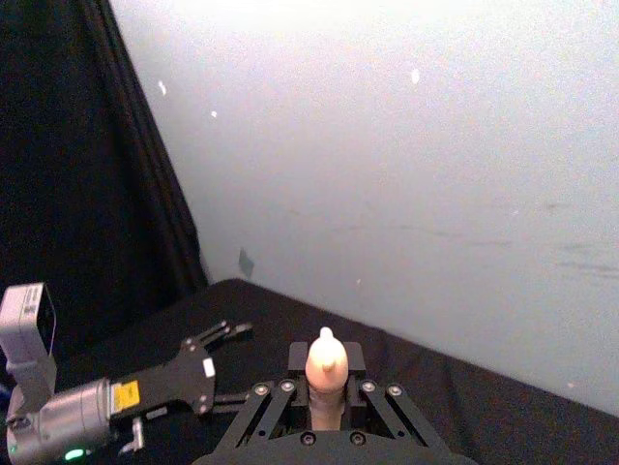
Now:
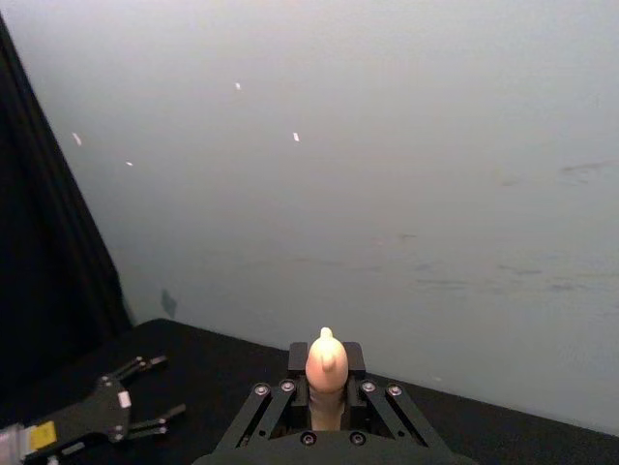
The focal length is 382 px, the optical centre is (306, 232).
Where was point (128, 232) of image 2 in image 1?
[208, 188]
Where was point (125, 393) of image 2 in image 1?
[209, 361]
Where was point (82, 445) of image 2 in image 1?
[165, 410]
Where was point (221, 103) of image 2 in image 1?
[323, 37]
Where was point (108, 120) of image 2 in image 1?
[194, 66]
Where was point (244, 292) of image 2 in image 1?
[329, 258]
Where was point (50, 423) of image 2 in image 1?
[135, 383]
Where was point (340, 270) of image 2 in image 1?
[454, 243]
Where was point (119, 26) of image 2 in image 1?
out of view
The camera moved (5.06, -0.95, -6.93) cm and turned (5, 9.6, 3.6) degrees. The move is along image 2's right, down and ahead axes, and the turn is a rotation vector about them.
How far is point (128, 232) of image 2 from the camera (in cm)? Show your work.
Same point in image 1: (208, 188)
Lens distortion: small
Corrected for the turn = (208, 188) rotated by (-5, -9.6, -3.6) degrees = (135, 229)
Parallax in x = 135 − 128 = 7 px, too small to triangulate
Depth ≈ 87.0 cm
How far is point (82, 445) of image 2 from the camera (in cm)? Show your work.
Same point in image 1: (165, 410)
Lens distortion: small
Corrected for the turn = (165, 410) rotated by (-5, -9.6, -3.6) degrees = (92, 481)
Parallax in y = 481 − 445 = 36 px
Pixels from centre = 481 − 232 = 249 px
Depth = (focal length × move down − pixels from centre × move ahead) ÷ parallax = (382 × (-0.95) − 249 × (-6.93)) ÷ 36 = (-362.9 − (-1725.57)) ÷ 36 = 1362.67 ÷ 36 = 37.9 cm
